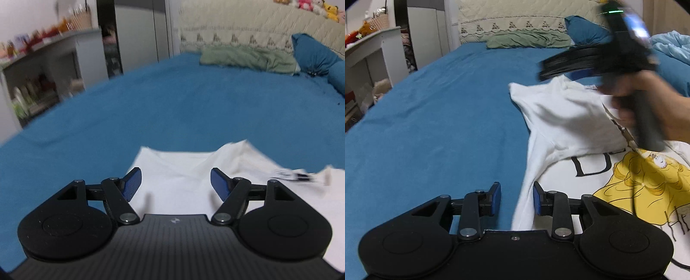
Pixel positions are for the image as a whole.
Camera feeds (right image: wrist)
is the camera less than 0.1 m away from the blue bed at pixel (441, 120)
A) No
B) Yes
A
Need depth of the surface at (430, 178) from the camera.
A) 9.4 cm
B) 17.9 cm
B
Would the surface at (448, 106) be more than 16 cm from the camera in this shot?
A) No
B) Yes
B
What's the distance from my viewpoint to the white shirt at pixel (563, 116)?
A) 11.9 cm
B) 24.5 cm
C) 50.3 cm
B
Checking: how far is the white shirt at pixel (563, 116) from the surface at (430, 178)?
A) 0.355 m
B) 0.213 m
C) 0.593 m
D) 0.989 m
B
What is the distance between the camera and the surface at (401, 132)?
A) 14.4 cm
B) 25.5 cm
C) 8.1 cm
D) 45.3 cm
B
